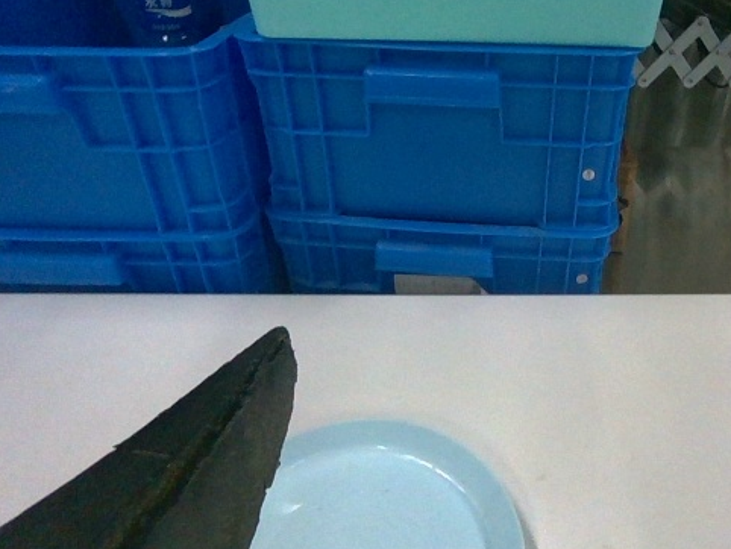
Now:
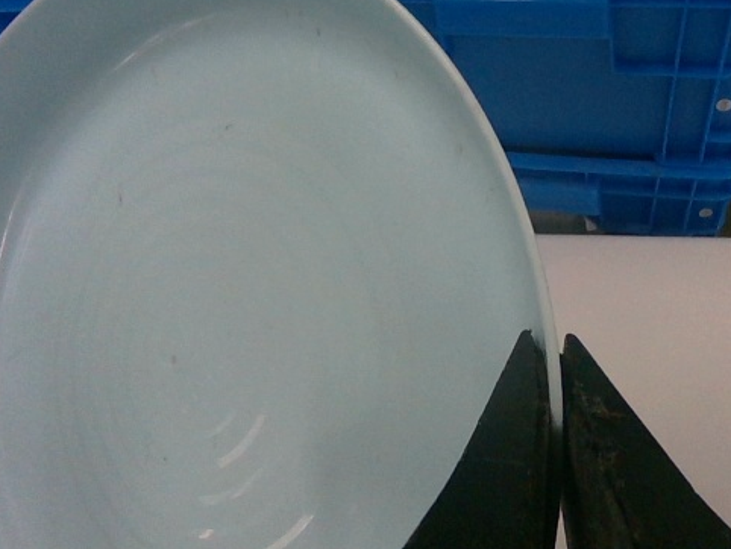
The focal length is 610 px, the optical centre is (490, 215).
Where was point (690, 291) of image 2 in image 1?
[572, 331]
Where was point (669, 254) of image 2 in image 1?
[553, 305]
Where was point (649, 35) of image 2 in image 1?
[529, 111]
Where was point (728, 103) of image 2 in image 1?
[591, 173]
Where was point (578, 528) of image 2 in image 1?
on the gripper
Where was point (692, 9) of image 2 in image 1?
[559, 91]
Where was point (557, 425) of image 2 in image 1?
on the gripper
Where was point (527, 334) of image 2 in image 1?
on the gripper
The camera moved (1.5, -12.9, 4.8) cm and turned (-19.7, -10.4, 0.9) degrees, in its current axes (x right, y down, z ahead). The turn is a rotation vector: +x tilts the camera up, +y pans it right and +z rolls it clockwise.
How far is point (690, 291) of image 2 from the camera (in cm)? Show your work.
Same point in image 1: (572, 331)
Lens distortion: small
With the camera's turn undone = (572, 331) rotated by (19.7, 10.4, -0.9) degrees = (689, 117)
Disparity in y = 117 − 291 = -174 px
Pixels from centre = 117 − 215 = -98 px
Depth = (focal length × move down − pixels from centre × move ahead) / disparity = (610 × (-12.9) − (-98) × 4.8) / (-174) = (-7869 − (-470.4)) / (-174) = -7398.6 / (-174) = 42.5 cm
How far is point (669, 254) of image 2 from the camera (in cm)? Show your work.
Same point in image 1: (553, 305)
Lens distortion: small
With the camera's turn undone = (553, 305) rotated by (19.7, 10.4, -0.9) degrees = (670, 90)
Disparity in y = 90 − 254 = -164 px
Pixels from centre = 90 − 215 = -125 px
Depth = (focal length × move down − pixels from centre × move ahead) / disparity = (610 × (-12.9) − (-125) × 4.8) / (-164) = (-7869 − (-600)) / (-164) = -7269 / (-164) = 44.3 cm
